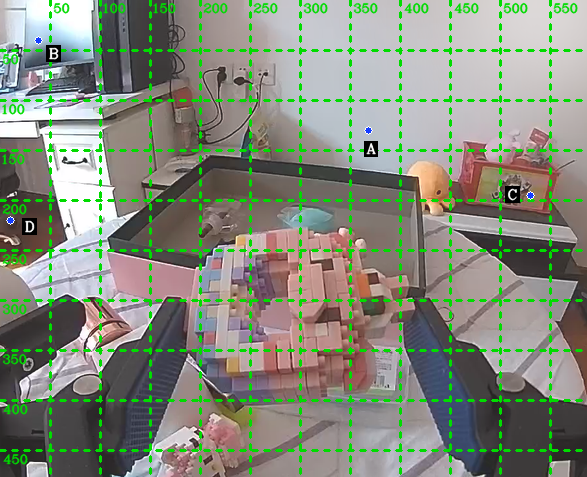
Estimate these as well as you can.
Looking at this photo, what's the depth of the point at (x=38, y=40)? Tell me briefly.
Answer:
139 cm from the camera.
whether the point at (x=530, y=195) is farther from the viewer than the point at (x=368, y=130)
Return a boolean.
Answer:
false
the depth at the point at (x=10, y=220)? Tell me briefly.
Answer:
The depth is 181 cm.
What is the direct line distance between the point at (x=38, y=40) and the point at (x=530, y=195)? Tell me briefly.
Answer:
I get 212 cm.
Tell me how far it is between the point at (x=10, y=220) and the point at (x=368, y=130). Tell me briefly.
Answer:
My estimate is 190 cm.
